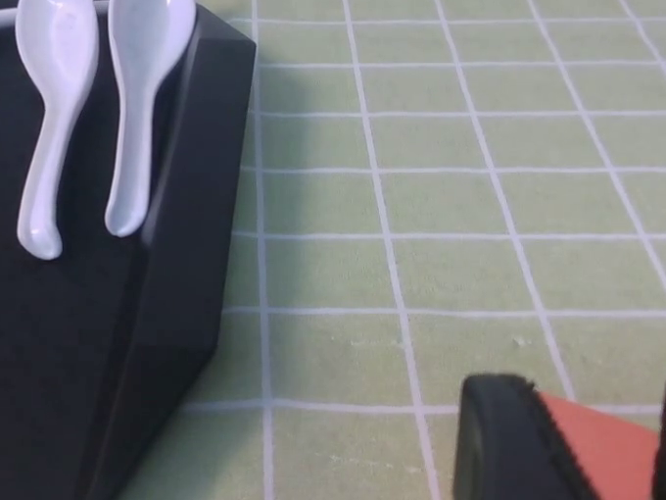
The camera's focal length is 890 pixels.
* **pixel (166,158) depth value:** 0.354 m
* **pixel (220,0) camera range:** 0.487 m
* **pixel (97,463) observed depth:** 0.262 m
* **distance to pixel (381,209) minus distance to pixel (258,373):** 0.063 m
